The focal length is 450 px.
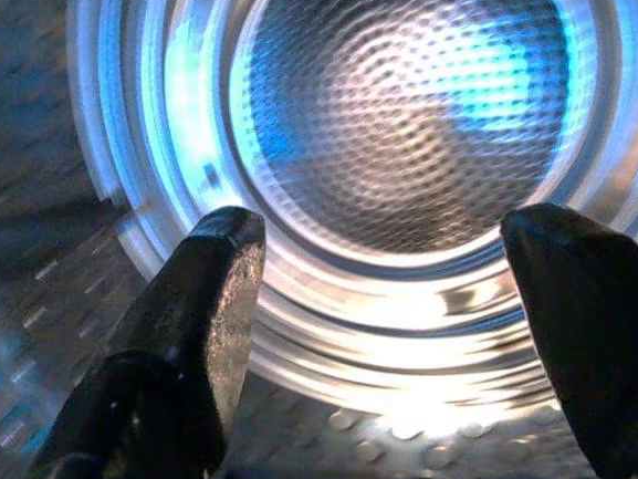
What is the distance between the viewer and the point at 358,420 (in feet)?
1.378

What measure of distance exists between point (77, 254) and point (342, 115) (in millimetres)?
289

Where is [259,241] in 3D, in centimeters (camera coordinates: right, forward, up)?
(-1.2, 8.8, 0.0)

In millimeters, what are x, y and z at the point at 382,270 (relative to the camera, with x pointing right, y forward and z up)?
(68, 486, -34)

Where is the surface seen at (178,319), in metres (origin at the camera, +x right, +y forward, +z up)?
(-0.019, 0.062, -0.011)

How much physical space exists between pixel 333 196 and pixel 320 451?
0.250 metres

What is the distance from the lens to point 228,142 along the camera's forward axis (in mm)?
486

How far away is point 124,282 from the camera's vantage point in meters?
0.447

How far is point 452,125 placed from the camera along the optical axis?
1.394ft

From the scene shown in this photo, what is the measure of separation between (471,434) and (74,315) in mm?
354

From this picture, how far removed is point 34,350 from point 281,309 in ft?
0.727

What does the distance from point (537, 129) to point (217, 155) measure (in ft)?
1.054

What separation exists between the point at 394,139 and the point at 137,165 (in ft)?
0.879

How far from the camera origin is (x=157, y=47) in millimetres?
445

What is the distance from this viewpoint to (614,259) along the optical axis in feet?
0.223

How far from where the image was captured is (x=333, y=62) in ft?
1.447

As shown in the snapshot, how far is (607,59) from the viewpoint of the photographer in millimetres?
370

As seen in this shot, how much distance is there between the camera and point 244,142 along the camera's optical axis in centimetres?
48.7
